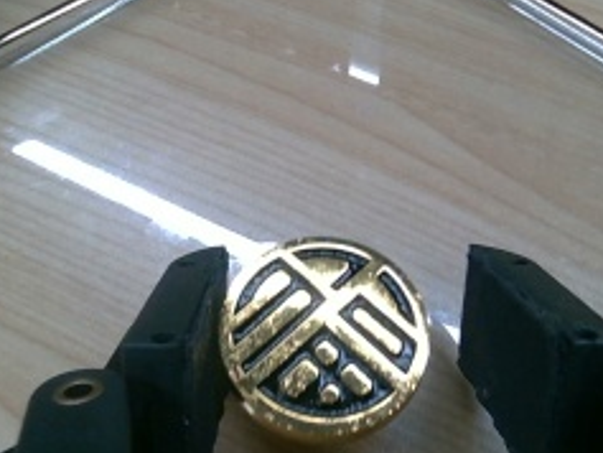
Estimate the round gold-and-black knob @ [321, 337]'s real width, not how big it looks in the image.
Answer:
30 millimetres or so.
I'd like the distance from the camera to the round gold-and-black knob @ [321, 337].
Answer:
Maybe 79 millimetres.
